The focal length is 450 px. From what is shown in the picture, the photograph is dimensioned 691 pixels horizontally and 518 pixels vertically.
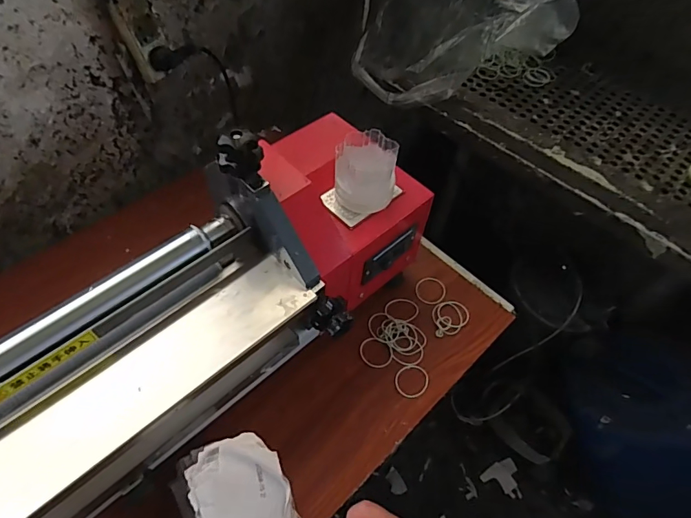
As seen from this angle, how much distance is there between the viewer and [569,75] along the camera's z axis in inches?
37.63

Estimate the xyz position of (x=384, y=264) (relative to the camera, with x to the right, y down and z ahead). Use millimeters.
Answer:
(52, 7, 596)

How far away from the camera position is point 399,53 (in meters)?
0.91

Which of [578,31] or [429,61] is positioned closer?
[429,61]

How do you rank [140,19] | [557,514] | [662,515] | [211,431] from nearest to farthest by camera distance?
[211,431]
[140,19]
[662,515]
[557,514]

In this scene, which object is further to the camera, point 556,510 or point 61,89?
point 556,510

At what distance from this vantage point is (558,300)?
1.12 m

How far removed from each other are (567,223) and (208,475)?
1.03 m

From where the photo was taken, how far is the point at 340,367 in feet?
2.12

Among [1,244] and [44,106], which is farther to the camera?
[1,244]

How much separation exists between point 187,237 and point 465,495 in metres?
1.09

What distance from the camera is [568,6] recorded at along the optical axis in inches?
27.43

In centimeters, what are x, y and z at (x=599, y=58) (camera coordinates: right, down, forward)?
(57.4, -45.3, 101.2)

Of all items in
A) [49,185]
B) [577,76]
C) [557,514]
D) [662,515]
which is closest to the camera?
[49,185]

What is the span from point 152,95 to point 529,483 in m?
1.31

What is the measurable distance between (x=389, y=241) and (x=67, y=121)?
1.919 ft

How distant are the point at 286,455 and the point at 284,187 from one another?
0.34 metres

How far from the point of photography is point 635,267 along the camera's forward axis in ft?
4.12

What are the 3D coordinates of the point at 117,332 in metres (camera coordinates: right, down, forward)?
(-0.229, 0.074, 0.449)

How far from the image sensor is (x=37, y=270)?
30.43 inches

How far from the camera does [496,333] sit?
2.269 feet

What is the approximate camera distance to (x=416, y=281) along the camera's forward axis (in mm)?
732

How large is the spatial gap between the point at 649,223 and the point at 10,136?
102.0cm
